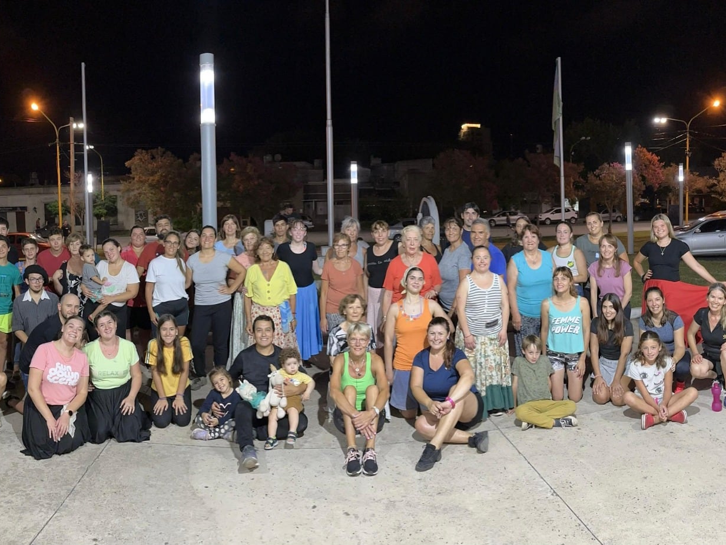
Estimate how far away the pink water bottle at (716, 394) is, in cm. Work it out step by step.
Edges: (716, 380), (716, 412)
Physical span ≈ 27.0 cm
Apparent span = 412 - 380 = 32 px
Focal length ≈ 700 px
Depth = focal length * physical span / apparent span = 700 * 27.0 / 32 = 590.6 cm
